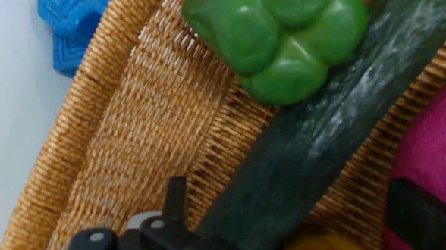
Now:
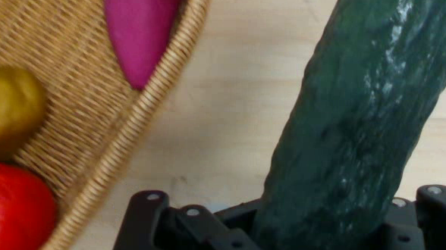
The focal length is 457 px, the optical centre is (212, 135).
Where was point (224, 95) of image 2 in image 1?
out of view
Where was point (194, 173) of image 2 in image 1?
out of view
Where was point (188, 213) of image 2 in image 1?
on the gripper
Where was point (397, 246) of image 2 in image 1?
on the gripper
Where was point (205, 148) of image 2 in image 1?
out of view
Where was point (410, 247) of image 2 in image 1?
on the gripper
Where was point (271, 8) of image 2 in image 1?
out of view
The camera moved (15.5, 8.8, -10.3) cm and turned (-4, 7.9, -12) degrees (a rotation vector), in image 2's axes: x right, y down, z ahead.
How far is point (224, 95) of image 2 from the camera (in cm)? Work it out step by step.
In image 1: out of view, so can't triangulate
Depth by eye ≈ 28.8 cm
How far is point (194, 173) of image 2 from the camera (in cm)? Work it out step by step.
In image 1: out of view, so can't triangulate
Depth by eye ≈ 28.2 cm
